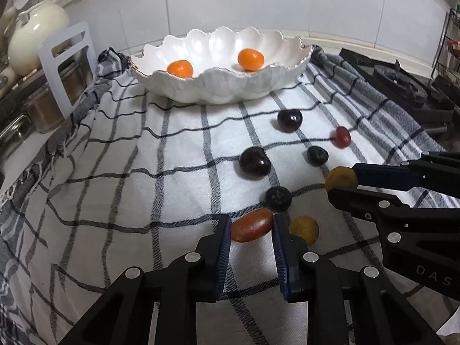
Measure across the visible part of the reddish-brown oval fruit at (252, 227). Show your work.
Actual span ~ 1.6 cm
Edges: (246, 214), (258, 238)
Span in the image = sqrt((258 - 246)**2 + (238 - 214)**2) = 27 px
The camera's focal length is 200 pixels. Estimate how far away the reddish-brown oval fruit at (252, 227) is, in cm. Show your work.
Depth = focal length * actual span / span in the image = 200 * 1.6 / 27 = 11.9 cm
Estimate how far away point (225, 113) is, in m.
0.248
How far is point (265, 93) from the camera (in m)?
0.238
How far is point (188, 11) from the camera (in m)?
0.324
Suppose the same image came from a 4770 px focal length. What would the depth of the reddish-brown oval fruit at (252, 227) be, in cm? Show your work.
Depth = focal length * actual span / span in the image = 4770 * 1.6 / 27 = 282.7 cm
